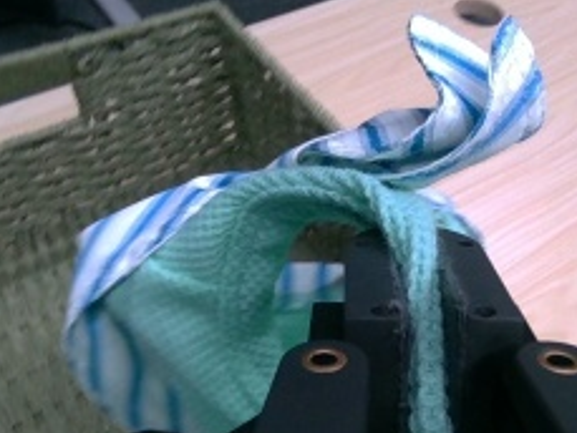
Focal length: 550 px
Tell me how far into the scene the spot at pixel x=452, y=338 sits, measured from the camera.
a. 8.1 centimetres b. 5.5 centimetres c. 17.9 centimetres d. 12.1 centimetres
a.
Who is nearer to the camera, the mint-green cloth at x=243, y=303 or the blue-striped cloth at x=457, y=99?
a. the blue-striped cloth b. the mint-green cloth
a.
Given the spot at pixel x=228, y=134 and the spot at pixel x=542, y=44, return the one closer to the camera.
a. the spot at pixel x=228, y=134 b. the spot at pixel x=542, y=44
a.
The spot at pixel x=575, y=69 closer than the spot at pixel x=215, y=154?
a. No b. Yes
a.
